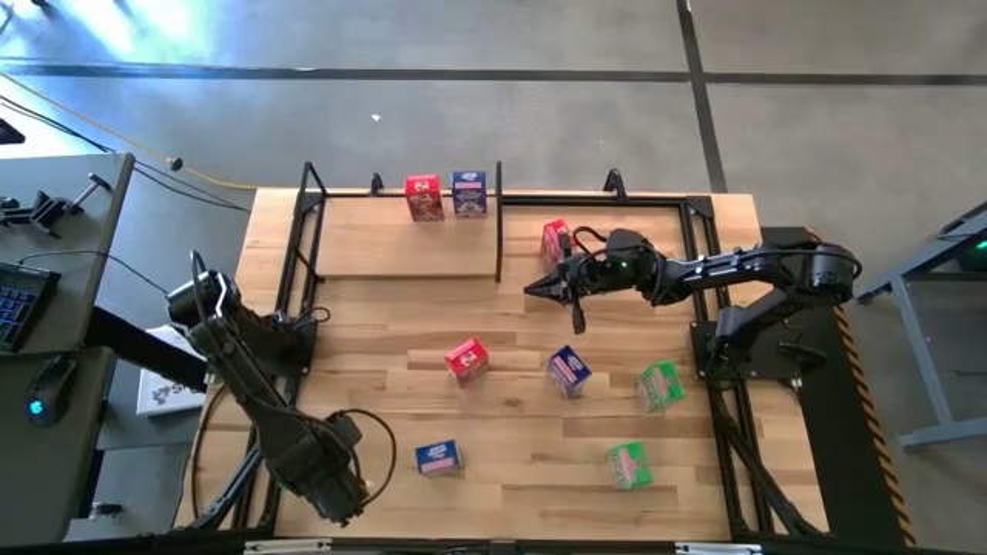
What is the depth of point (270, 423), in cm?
61.6
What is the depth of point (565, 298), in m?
0.88
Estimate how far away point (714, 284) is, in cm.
78.6
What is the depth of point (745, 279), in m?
0.74
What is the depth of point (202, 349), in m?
0.61
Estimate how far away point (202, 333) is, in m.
0.61
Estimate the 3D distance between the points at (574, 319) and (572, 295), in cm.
5.0
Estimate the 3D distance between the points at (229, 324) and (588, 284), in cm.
53.5
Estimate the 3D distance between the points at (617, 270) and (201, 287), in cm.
63.2
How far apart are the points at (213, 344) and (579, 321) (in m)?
0.55
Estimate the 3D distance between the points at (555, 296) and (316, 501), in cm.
52.0
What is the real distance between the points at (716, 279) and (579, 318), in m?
0.23
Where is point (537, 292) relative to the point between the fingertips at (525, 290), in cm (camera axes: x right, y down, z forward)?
2.2, 0.2, -1.3
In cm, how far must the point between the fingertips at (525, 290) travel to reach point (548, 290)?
4.6
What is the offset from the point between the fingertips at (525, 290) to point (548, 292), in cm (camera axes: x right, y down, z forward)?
4.1, 0.2, -2.2
